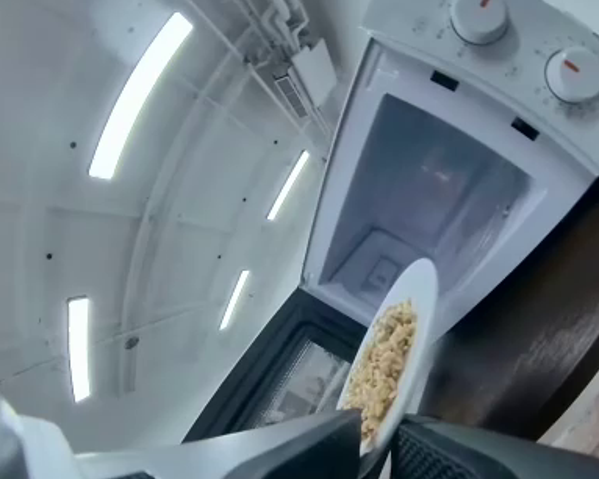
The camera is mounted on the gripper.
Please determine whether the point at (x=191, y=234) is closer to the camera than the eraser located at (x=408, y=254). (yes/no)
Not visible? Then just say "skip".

skip

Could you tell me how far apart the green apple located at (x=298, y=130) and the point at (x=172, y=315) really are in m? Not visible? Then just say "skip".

skip

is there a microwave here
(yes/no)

yes

